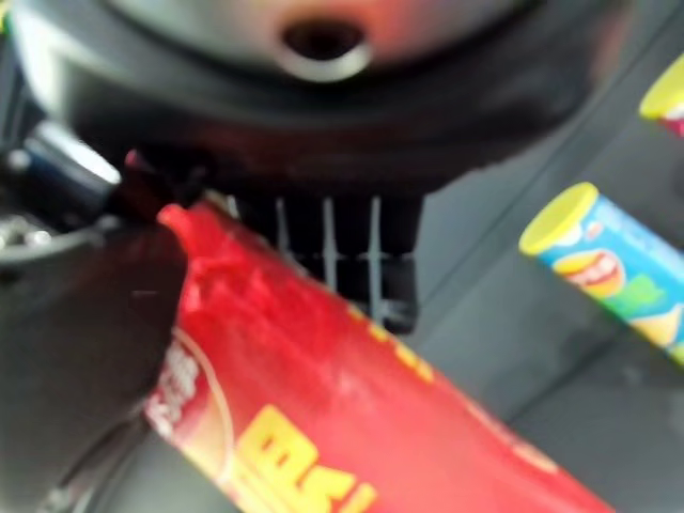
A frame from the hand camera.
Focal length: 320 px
- What's the camera's distance to the point at [142, 340] in centimetres? Just the number.
= 7.0
- How far into the scene is the point at [359, 300], counting from the camera in centimetres? Just the number.
= 12.3
- For this image, determine the depth of the point at [212, 154]. Answer in centimetres. Just the number.
= 6.1
- What distance separates the point at [439, 327] from the camera in centimetres? Just the number.
= 43.3
- Tell me how far into the scene the point at [638, 129] sits, measured from the camera. Answer in centimetres. Just the number.
= 32.9
